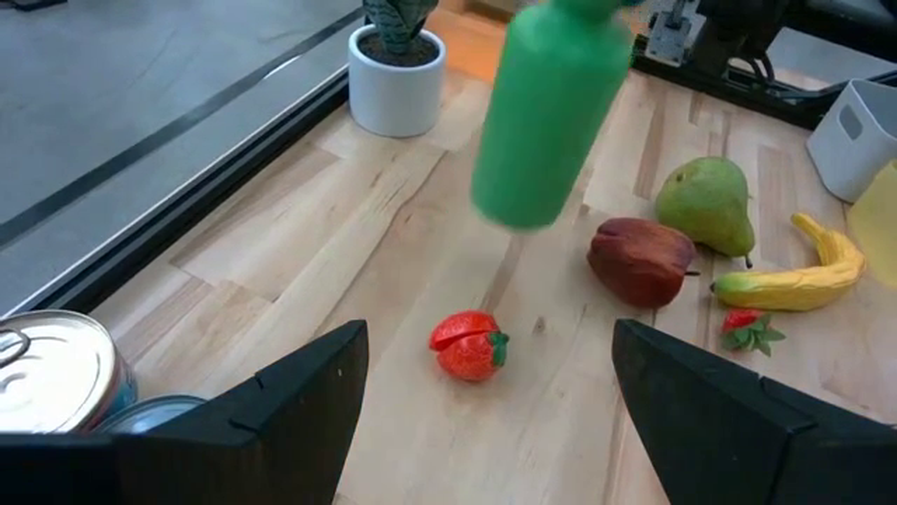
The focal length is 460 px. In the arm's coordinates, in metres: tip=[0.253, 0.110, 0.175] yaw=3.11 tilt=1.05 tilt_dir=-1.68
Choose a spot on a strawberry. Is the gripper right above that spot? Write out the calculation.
Strawberry: at (749, 334)
Going straight down, the gripper lands: below the image
Error right in the image: about 0.234 m
Error up in the image: about 0.115 m
Image right, in the arm's axes = (cos(yaw), sin(yaw)) = (cos(3.11), sin(3.11)) = (-1.000, 0.032)
Image up, in the arm's axes = (-sin(yaw), cos(yaw)) = (-0.032, -1.000)
Move = error right * image right + error up * image up = 0.234 * (-1.000, 0.032) + 0.115 * (-0.032, -1.000) = (-0.238, -0.108) m
Target = tip + move = (0.253, 0.110) + (-0.238, -0.108) = (0.015, 0.002) m
Length of the move = sqrt((-0.238)^2 + (-0.108)^2) = 0.261 m
Lined up (within 0.02 m)? 0.261 >= 0.02, so no
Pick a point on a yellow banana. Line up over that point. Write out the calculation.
Yellow banana: at (799, 289)
Going straight down, the gripper lands: below the image
Error right in the image: about 0.299 m
Error up in the image: about 0.162 m
Image right, in the arm's axes = (cos(yaw), sin(yaw)) = (cos(3.11), sin(3.11)) = (-1.000, 0.032)
Image up, in the arm's axes = (-sin(yaw), cos(yaw)) = (-0.032, -1.000)
Move = error right * image right + error up * image up = 0.299 * (-1.000, 0.032) + 0.162 * (-0.032, -1.000) = (-0.304, -0.152) m
Target = tip + move = (0.253, 0.110) + (-0.304, -0.152) = (-0.051, -0.042) m
Length of the move = sqrt((-0.304)^2 + (-0.152)^2) = 0.340 m
Lined up before the move (within 0.02 m)? 0.340 >= 0.02, so no
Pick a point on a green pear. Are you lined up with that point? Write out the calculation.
Green pear: at (702, 198)
Going straight down, the gripper lands: below the image
Error right in the image: about 0.224 m
Error up in the image: about 0.231 m
Image right, in the arm's axes = (cos(yaw), sin(yaw)) = (cos(3.11), sin(3.11)) = (-1.000, 0.032)
Image up, in the arm's axes = (-sin(yaw), cos(yaw)) = (-0.032, -1.000)
Move = error right * image right + error up * image up = 0.224 * (-1.000, 0.032) + 0.231 * (-0.032, -1.000) = (-0.231, -0.224) m
Target = tip + move = (0.253, 0.110) + (-0.231, -0.224) = (0.022, -0.114) m
Length of the move = sqrt((-0.231)^2 + (-0.224)^2) = 0.322 m
Lined up (within 0.02 m)? 0.322 >= 0.02, so no
